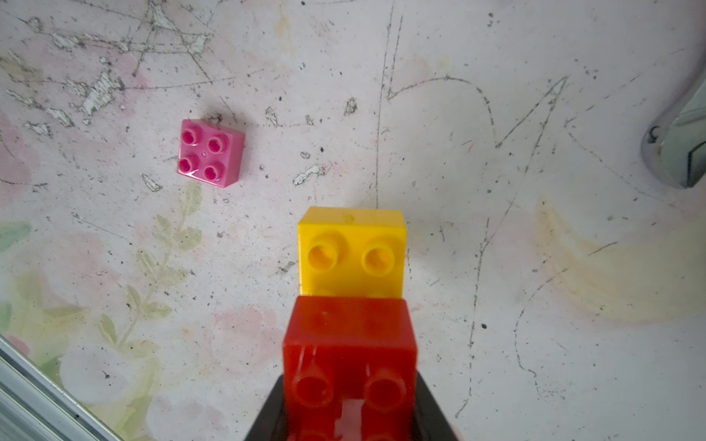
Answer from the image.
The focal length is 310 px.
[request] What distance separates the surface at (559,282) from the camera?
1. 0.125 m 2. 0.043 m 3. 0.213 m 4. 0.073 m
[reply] 3
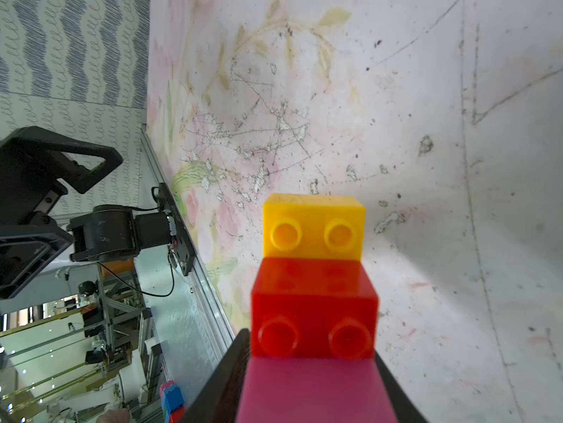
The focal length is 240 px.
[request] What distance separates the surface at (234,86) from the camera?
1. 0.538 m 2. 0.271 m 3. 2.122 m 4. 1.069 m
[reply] 2
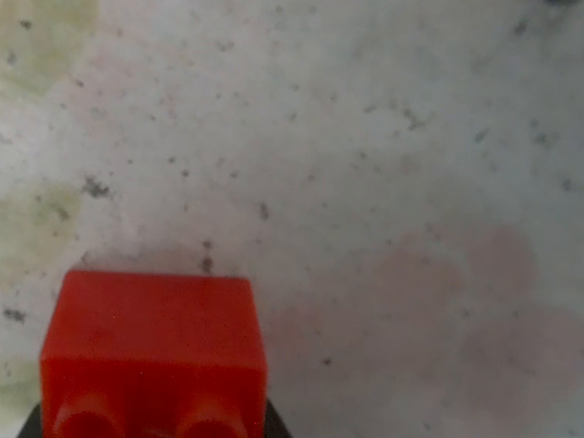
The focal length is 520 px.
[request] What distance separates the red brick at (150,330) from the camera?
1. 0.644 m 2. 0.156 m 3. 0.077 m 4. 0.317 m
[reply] 3
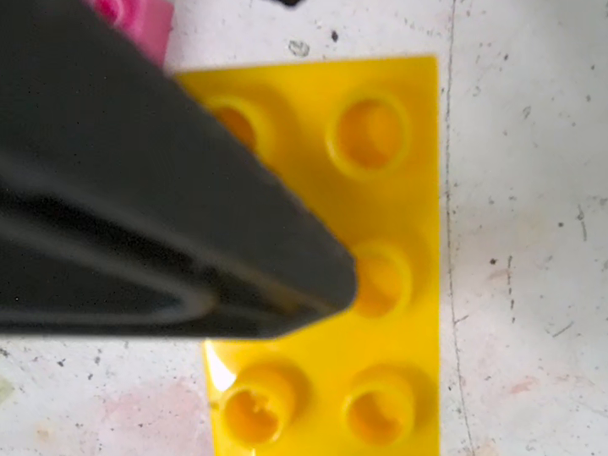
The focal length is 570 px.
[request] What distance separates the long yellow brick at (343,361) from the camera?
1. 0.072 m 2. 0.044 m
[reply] 1
